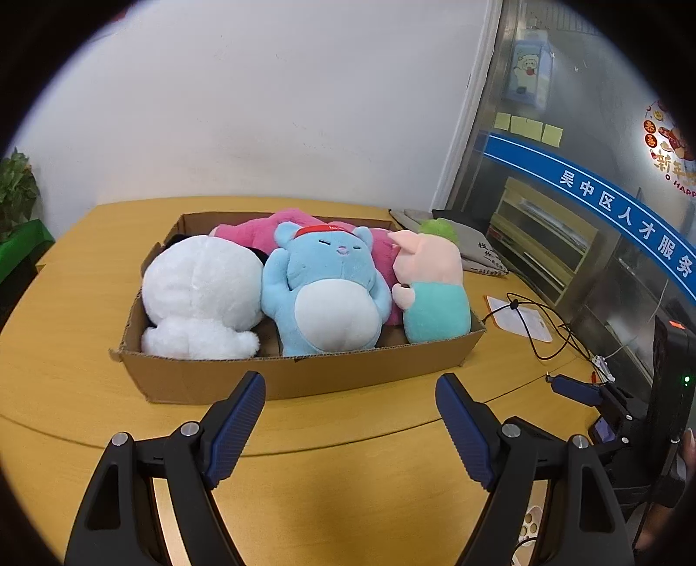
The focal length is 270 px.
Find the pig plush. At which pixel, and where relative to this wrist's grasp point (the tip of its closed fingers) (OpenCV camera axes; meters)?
(431, 288), offset (0.106, -0.051, 0.203)

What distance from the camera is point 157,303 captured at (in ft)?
0.74

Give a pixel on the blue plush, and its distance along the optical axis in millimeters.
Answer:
(326, 296), 284 millimeters

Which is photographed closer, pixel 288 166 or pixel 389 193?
pixel 288 166

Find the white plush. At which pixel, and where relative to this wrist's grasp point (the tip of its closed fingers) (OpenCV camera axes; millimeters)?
[202,292], offset (-144, -43, 106)

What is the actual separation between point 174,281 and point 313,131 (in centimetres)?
71.3

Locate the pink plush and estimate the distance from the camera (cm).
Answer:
(257,231), 39.1 cm

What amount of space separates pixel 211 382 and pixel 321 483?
145 millimetres

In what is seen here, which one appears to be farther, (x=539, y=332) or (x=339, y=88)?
(x=339, y=88)

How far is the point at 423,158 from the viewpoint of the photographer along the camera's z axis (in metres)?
0.88

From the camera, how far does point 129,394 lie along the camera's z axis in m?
0.22

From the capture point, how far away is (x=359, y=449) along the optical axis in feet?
0.84

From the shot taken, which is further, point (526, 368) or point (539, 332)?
point (539, 332)

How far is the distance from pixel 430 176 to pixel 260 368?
98.8 cm

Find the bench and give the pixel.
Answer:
[52, 375]

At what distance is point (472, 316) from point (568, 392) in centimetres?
20.2

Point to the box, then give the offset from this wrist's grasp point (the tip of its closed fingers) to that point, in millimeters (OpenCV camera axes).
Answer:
(305, 375), offset (-44, 40, 127)

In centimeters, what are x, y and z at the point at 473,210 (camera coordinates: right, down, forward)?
(52.4, -37.7, 99.4)

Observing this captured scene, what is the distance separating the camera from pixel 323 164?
802 millimetres

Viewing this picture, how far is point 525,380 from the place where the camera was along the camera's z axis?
1.286 feet

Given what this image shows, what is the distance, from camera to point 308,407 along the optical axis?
0.28 m

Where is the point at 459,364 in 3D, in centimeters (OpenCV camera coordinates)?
(17.4, 10.0, 38.7)

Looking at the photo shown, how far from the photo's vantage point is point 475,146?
862 mm
